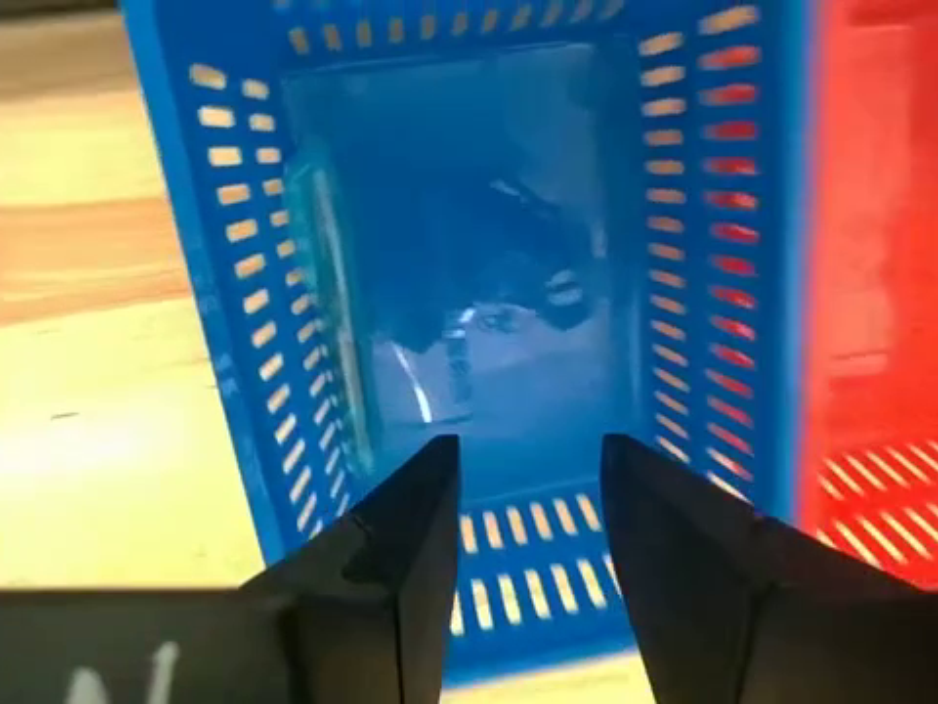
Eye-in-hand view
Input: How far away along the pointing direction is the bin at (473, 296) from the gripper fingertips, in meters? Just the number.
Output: 0.070
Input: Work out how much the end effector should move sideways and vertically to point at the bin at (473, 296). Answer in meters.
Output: 0.012 to the left; 0.012 up
